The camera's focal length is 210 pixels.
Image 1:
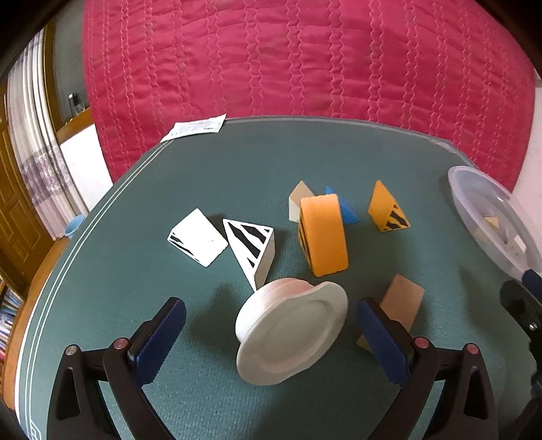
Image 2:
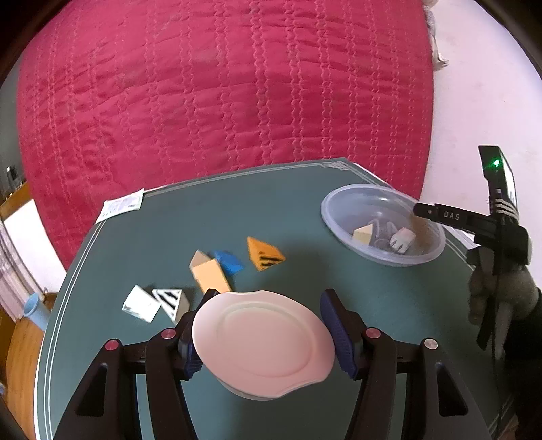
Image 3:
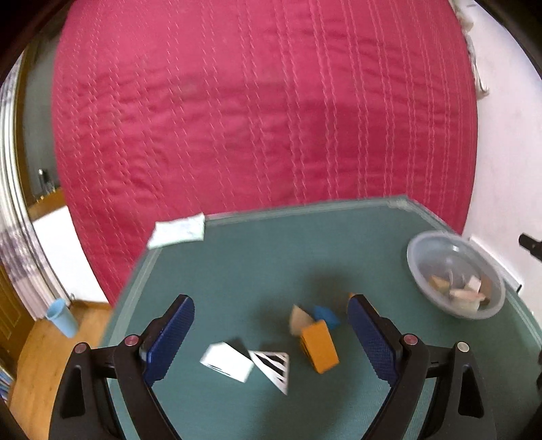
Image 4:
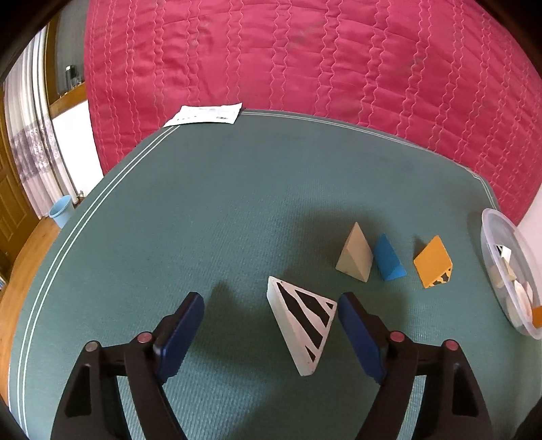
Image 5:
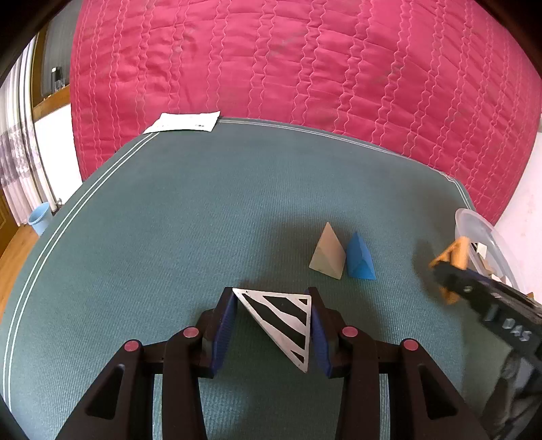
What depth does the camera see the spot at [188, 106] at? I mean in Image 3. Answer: 425 mm
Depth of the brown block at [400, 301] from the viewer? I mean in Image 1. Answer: 119 mm
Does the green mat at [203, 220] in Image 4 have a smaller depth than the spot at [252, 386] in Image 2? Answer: no
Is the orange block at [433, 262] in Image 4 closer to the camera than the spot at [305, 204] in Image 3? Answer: yes
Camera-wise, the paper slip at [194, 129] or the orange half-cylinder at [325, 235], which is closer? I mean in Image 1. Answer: the orange half-cylinder
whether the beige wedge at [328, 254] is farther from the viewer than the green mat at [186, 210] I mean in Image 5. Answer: no
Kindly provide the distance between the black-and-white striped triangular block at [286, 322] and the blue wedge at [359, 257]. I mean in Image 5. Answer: 89 mm
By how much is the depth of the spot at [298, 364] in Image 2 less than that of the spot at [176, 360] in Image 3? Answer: 141 mm
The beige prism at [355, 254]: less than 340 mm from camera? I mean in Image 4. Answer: yes
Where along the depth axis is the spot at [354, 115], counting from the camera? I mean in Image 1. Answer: 429 mm
